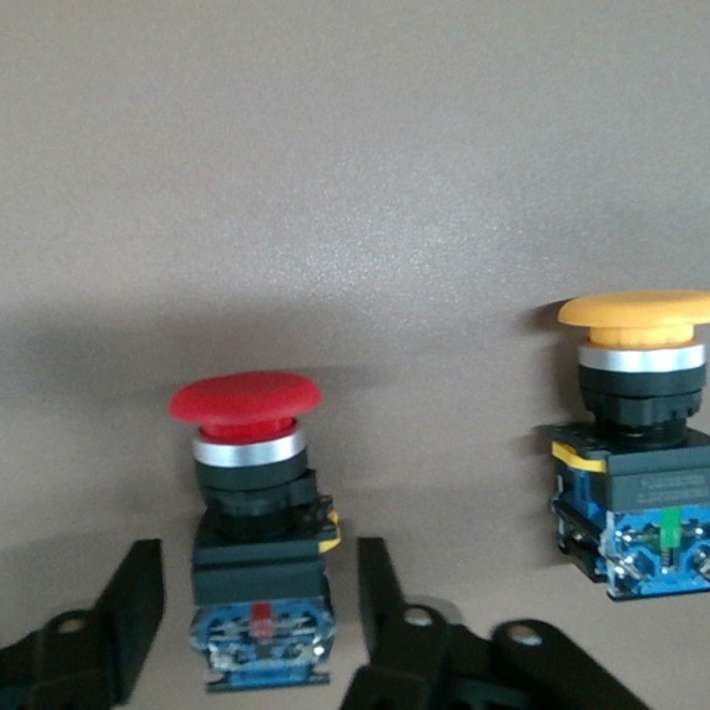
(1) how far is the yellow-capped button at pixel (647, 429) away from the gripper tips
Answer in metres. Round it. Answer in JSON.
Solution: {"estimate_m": 0.11}
